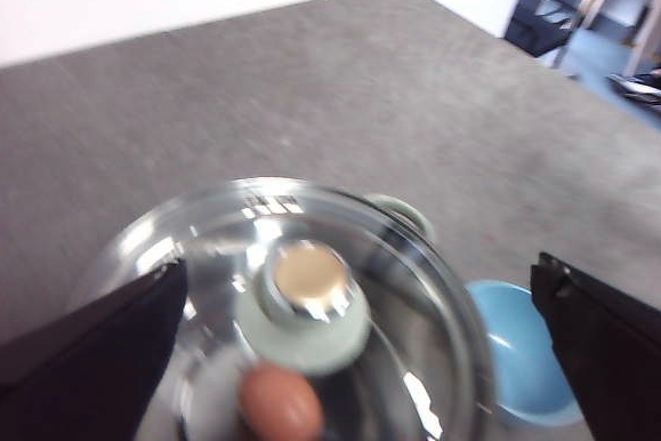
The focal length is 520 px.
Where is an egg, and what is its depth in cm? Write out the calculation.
Pixel: (281, 405)
Opposite edges: (240, 402), (320, 402)
Size in the image = 320 − 240 = 80 px
Real size ≈ 5.0 cm
Distance = focal length × real size / size in the image = 520 × 5.0 / 80 = 32.5 cm
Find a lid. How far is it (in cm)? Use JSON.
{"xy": [217, 237], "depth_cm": 36.0}
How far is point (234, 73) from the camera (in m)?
0.713
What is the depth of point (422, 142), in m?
0.691
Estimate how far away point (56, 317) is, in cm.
41.7
